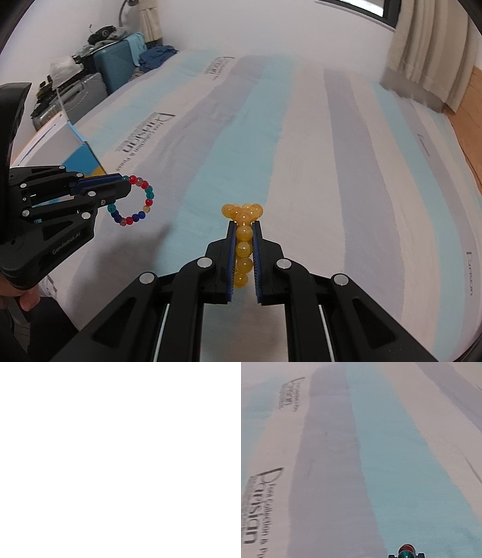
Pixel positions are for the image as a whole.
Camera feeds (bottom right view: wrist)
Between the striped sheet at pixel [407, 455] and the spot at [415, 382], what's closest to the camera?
striped sheet at pixel [407, 455]
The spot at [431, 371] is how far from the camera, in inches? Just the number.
31.4
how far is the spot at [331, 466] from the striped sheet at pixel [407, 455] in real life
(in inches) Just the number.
6.1
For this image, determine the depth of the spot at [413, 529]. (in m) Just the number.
0.296
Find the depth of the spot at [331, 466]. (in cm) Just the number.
44.8
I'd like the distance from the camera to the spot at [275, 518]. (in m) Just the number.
0.369
